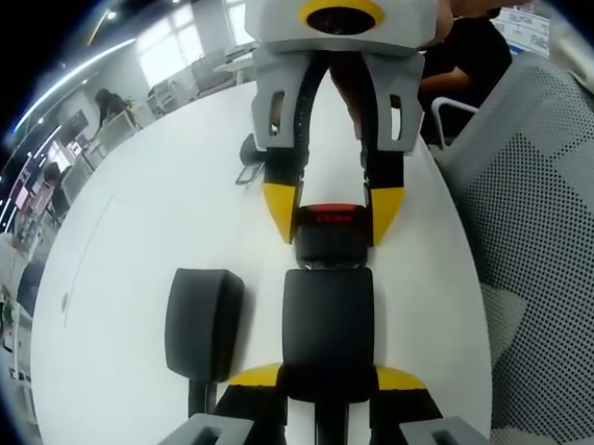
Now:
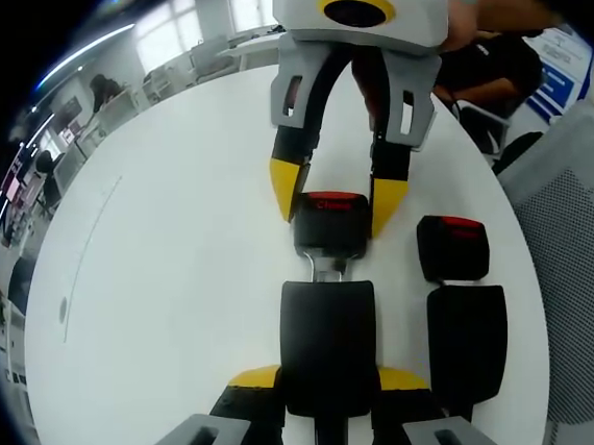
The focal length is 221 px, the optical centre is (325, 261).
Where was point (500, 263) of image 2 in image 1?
[411, 251]
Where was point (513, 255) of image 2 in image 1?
[434, 243]
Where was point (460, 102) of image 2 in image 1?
[438, 99]
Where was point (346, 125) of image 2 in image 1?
hidden
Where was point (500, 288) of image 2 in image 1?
[366, 273]
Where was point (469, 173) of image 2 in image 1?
hidden
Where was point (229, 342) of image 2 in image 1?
[157, 316]
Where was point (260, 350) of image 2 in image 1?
hidden
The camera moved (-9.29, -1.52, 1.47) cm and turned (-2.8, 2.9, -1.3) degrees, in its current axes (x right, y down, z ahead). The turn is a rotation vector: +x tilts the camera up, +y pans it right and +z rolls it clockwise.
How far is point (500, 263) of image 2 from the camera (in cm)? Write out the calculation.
In image 1: (411, 251)
Lens distortion: too large to triangulate
Depth ≈ 14.5 cm
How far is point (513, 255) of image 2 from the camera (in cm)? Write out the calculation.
In image 1: (434, 243)
Lens distortion: too large to triangulate
Depth ≈ 14.8 cm
